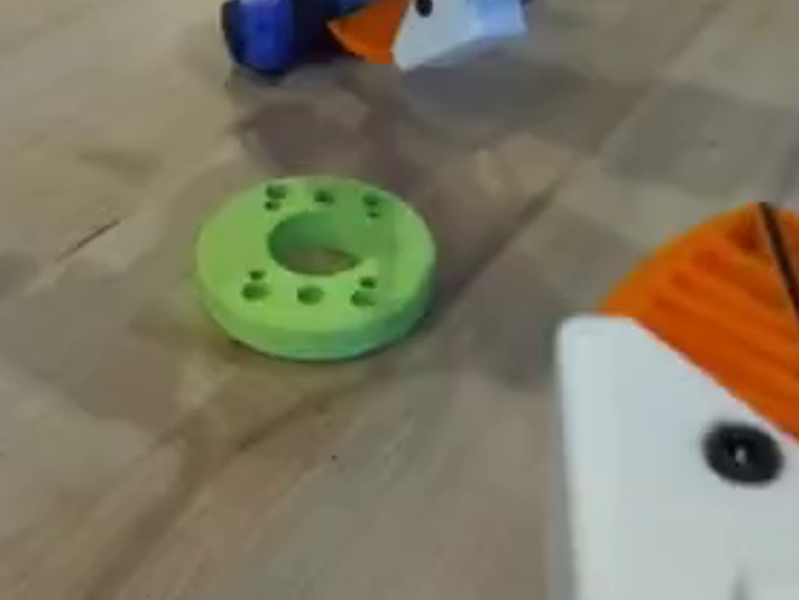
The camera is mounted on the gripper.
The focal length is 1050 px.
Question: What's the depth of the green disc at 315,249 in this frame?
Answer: 41.8 centimetres

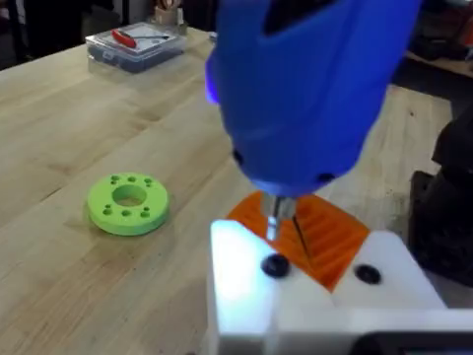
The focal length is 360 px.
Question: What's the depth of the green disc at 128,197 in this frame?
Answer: 41.7 centimetres

